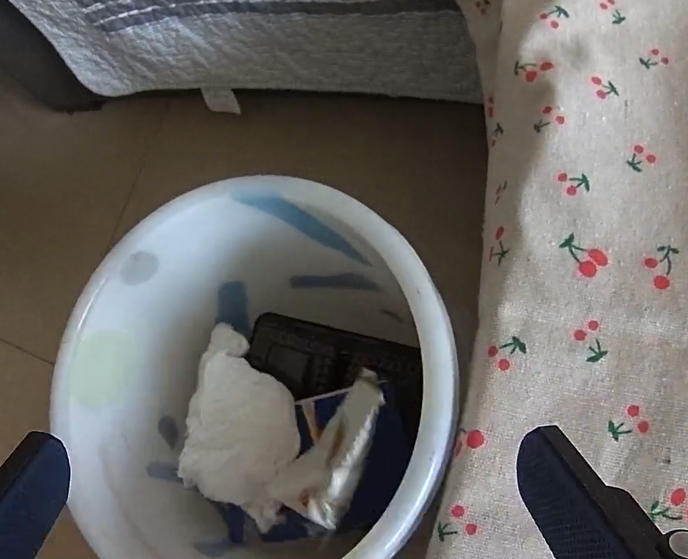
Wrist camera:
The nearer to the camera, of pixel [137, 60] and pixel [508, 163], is pixel [508, 163].
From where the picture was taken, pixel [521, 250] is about 17.1cm away.
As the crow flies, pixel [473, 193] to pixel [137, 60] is 38.2cm.
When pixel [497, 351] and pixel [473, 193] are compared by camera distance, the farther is pixel [473, 193].
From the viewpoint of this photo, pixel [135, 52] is 48.6cm away.
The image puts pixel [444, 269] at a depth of 48.6cm.
